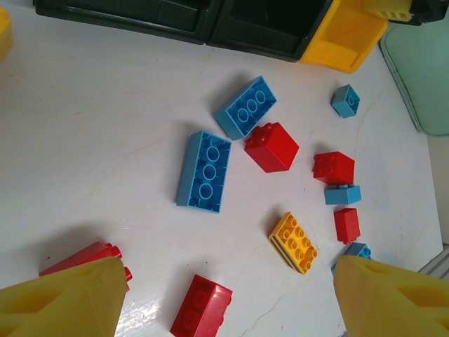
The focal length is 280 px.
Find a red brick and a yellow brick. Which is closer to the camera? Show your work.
Red brick: at (202, 307), depth ≈ 20.8 cm
Yellow brick: at (294, 241), depth ≈ 28.1 cm
Depths: 20.8 < 28.1
Closer to the camera: red brick
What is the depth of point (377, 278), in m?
0.072
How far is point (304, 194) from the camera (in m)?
0.333
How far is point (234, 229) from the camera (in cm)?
26.6
